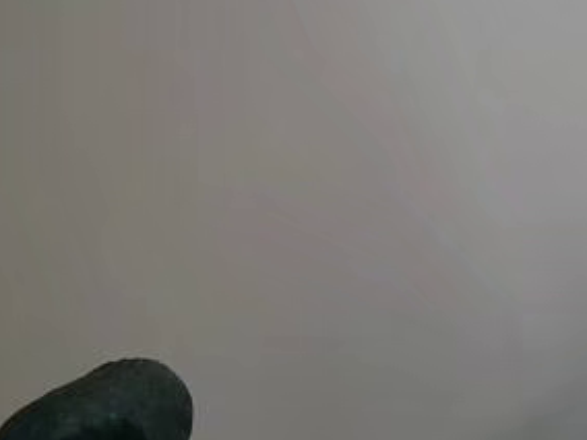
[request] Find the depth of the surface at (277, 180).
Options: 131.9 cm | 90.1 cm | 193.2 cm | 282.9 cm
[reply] 90.1 cm
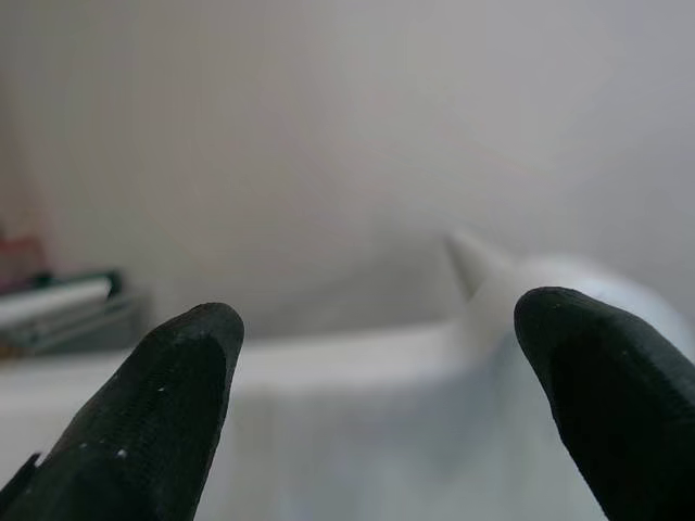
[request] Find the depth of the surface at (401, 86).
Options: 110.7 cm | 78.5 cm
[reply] 78.5 cm
